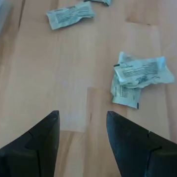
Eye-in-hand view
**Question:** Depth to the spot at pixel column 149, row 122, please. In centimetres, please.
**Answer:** 17.0

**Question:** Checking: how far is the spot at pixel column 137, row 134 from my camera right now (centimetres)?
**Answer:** 7.3

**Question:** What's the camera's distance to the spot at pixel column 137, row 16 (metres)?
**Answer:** 0.212

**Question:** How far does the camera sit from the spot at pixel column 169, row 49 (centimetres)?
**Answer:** 20.2

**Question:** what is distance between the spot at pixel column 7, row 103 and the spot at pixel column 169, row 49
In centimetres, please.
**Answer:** 19.6

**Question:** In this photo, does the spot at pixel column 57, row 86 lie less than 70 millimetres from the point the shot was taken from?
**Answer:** nope

